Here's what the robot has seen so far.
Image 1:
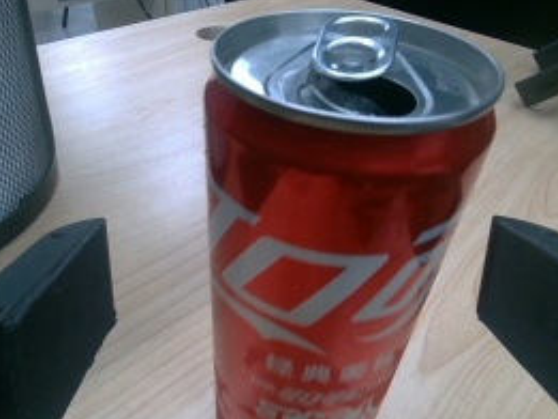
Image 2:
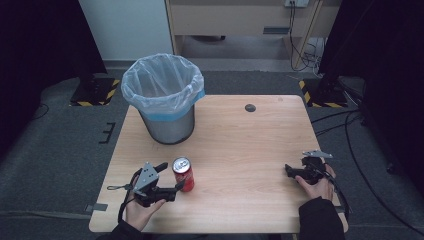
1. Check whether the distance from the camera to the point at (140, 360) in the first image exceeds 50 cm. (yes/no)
No.
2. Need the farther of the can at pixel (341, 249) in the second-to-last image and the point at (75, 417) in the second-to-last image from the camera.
The point at (75, 417) in the second-to-last image.
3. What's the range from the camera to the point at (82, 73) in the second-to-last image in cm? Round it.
44 cm.
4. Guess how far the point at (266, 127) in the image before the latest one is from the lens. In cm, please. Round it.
8 cm.
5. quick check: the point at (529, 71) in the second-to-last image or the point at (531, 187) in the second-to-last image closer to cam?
The point at (531, 187) in the second-to-last image.
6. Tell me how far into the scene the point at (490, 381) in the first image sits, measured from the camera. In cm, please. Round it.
22 cm.
